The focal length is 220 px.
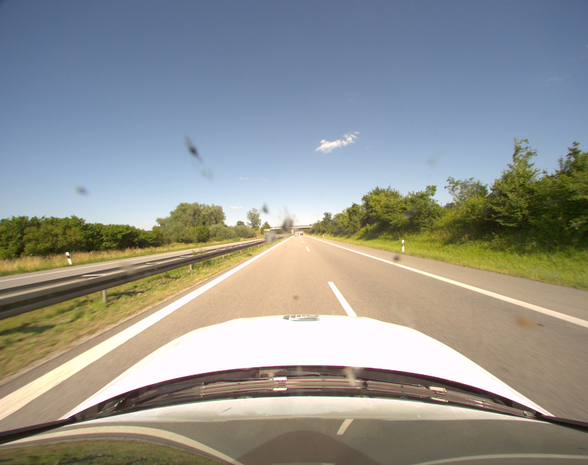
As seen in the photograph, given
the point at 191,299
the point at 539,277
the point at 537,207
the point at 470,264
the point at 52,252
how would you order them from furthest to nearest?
1. the point at 52,252
2. the point at 537,207
3. the point at 470,264
4. the point at 539,277
5. the point at 191,299

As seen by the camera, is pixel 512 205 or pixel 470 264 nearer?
pixel 470 264

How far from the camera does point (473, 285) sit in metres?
6.10

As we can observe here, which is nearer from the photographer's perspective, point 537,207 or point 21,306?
point 21,306

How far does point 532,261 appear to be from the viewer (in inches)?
373

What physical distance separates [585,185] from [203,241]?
210 feet

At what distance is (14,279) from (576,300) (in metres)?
20.1

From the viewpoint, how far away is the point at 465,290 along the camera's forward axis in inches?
218

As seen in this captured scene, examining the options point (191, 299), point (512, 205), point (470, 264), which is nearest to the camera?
point (191, 299)

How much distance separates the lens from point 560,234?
9642 millimetres

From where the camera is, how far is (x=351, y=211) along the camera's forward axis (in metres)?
47.4

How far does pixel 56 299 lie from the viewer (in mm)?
3635

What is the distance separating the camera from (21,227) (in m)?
21.3

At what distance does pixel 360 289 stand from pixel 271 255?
10.2 m

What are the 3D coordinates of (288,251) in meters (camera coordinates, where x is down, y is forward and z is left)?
(1.69, 18.21, 0.81)

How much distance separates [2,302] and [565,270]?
48.6 feet

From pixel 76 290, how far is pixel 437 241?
786 inches

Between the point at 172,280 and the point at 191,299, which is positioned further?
the point at 172,280

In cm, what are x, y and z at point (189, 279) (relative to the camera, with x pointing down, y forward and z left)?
(157, 725, 358)

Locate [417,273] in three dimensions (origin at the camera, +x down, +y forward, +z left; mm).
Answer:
(1510, 7908, -4279)

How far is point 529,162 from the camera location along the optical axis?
52.8 ft

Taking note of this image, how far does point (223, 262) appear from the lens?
11132 mm

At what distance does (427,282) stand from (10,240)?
1376 inches
